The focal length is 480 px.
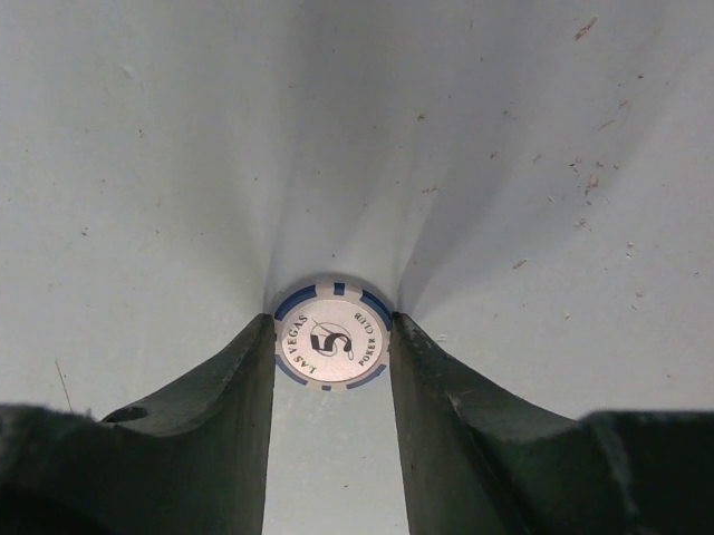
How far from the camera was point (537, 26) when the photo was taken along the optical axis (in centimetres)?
11.6

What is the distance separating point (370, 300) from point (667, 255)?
8.9 centimetres

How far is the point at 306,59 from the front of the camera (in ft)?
0.38

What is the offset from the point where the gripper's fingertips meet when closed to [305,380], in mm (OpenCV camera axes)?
(-10, 20, 10)

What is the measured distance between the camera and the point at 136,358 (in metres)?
0.16

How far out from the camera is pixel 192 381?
0.295ft

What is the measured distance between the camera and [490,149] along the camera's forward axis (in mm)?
129

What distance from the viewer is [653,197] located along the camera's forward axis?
13.7 cm

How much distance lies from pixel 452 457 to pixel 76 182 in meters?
0.12

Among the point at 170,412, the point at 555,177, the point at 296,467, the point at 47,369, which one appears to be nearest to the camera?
the point at 170,412

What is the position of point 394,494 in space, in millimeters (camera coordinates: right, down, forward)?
(15, 91, 192)

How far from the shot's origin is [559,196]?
0.447ft

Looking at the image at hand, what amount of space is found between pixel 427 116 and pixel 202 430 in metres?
0.10

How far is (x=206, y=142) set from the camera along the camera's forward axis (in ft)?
0.41

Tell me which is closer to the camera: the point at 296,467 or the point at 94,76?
the point at 94,76

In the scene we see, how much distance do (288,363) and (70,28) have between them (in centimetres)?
11.0

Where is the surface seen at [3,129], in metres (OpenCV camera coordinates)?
(-0.093, -0.036, 0.121)

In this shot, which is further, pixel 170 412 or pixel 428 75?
pixel 428 75

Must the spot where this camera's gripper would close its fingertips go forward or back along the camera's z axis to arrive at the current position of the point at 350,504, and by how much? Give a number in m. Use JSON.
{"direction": "forward", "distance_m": 0.045}

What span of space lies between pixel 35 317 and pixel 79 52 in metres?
0.08

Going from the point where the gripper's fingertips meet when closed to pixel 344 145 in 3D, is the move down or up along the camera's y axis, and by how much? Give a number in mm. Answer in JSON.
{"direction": "up", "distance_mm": 50}

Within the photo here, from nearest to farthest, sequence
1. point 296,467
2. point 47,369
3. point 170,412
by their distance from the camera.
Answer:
point 170,412
point 47,369
point 296,467

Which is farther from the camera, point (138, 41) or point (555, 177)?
point (555, 177)

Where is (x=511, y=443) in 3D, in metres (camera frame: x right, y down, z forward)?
(0.015, 0.017, 0.046)

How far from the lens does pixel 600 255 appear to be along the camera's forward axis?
14.5 centimetres

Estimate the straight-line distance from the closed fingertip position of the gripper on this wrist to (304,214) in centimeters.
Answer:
3.6

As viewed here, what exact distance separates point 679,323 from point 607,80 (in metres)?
0.08
